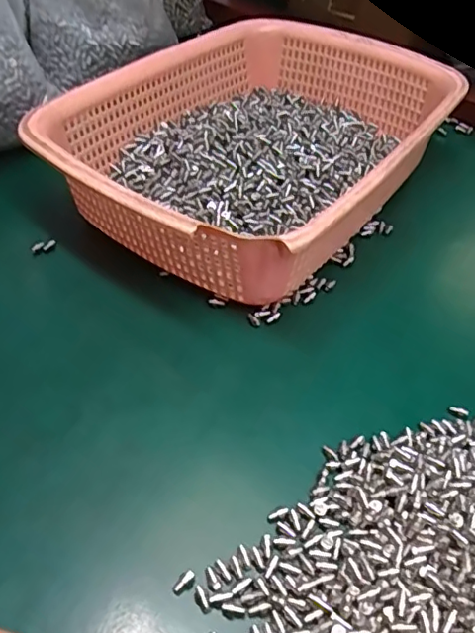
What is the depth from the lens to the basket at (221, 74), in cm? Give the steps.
Edges: (17, 124), (441, 122)
Physical size parallel to the image plane ~ 31.2 cm
Apparent size = sqrt((441 - 17)**2 + (124 - 122)**2) = 424 px
Focal length ~ 580 px
Depth = focal length * physical size / apparent size = 580 * 31.2 / 424 = 42.7 cm
